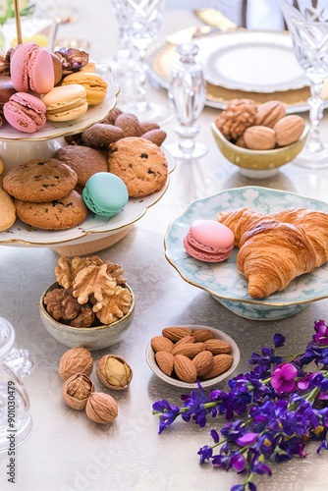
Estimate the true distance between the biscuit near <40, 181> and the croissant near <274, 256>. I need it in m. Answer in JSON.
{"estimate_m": 0.27}
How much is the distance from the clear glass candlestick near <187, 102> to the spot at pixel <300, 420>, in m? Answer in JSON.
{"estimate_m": 0.60}
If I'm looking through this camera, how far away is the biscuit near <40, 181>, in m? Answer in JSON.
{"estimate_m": 1.32}
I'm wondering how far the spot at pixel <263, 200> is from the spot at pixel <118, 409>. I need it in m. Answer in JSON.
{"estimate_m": 0.35}
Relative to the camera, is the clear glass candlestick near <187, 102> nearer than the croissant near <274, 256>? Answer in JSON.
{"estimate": false}
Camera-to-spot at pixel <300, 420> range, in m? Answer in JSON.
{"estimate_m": 1.17}
